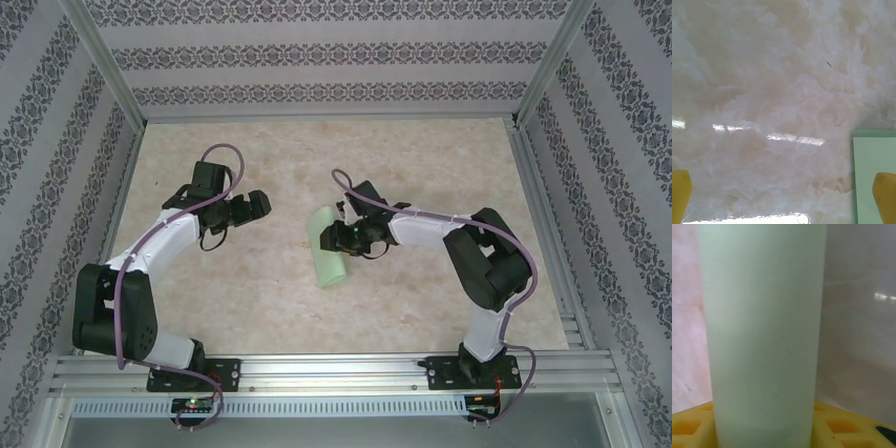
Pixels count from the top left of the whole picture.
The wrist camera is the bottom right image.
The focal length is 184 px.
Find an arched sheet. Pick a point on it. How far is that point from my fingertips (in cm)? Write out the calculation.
Where the fingertips would meet: pixel (763, 407), depth ≈ 9.3 cm
Arched sheet: pixel (762, 331), depth ≈ 5.2 cm
Ahead = object depth - fingertip depth = 5.2 - 9.3 = -4.1 cm
Right of the fingertips ≈ -0.1 cm
Down from the fingertips ≈ -3.7 cm
Total distance = √(ahead² + right² + down²) = √((-4.1)² + (-0.1)² + (-3.7)²) = 5.5 cm
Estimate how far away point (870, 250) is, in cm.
7.5
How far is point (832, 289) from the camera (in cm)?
8.8
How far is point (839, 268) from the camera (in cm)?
8.4
